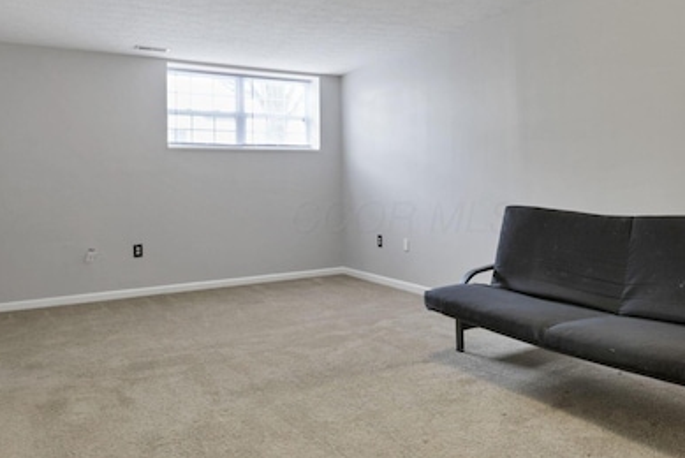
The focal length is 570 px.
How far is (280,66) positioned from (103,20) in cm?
189

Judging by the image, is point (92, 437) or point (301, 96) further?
point (301, 96)

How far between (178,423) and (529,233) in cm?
211

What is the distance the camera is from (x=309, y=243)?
6.30 m

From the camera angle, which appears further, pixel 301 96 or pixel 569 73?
pixel 301 96

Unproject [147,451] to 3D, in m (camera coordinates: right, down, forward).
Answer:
(-0.73, 0.84, 2.29)

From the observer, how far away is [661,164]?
119 inches

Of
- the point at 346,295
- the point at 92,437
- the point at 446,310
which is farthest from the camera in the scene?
the point at 346,295

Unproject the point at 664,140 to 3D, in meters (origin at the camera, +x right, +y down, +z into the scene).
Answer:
(1.79, -0.49, 3.00)

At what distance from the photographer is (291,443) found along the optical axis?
2.29m

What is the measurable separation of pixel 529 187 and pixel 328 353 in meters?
1.77

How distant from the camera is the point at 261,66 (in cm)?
585

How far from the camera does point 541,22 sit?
3708mm

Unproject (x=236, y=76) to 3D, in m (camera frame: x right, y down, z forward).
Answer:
(-1.05, -1.56, 5.99)

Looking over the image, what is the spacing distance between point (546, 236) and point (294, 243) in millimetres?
3442

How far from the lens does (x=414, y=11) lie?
4.01m

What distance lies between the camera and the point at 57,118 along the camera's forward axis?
518 cm

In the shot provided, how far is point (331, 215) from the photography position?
6.41 metres

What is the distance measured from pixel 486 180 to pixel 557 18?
1.25 metres

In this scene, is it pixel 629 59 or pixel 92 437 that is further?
pixel 629 59

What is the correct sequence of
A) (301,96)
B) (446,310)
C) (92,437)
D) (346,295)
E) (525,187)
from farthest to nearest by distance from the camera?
(301,96) → (346,295) → (525,187) → (446,310) → (92,437)

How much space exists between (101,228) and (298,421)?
11.8ft

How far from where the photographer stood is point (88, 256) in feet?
17.5
